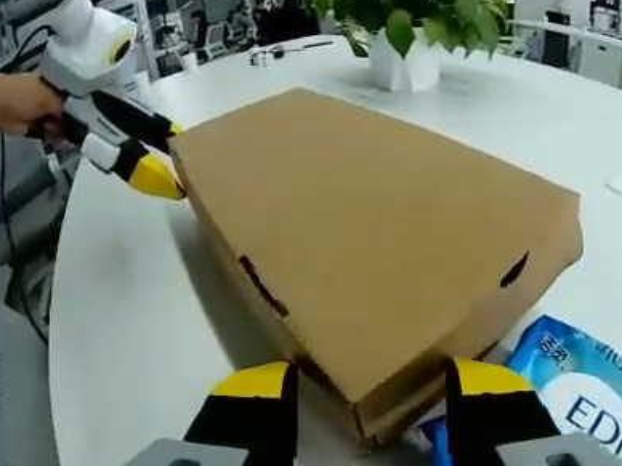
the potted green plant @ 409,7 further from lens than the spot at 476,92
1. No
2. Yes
1.
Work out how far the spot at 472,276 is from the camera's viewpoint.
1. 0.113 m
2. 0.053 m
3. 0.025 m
1.
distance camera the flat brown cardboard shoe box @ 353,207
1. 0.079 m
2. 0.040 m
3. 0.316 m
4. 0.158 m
4.
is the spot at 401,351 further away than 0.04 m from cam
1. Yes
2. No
1.
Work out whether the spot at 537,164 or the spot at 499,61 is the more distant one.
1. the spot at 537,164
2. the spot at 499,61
2.
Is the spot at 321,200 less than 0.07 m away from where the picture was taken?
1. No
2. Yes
1.
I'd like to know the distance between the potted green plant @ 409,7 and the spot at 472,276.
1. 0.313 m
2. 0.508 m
2.
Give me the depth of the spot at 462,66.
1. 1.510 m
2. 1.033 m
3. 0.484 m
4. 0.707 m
4.
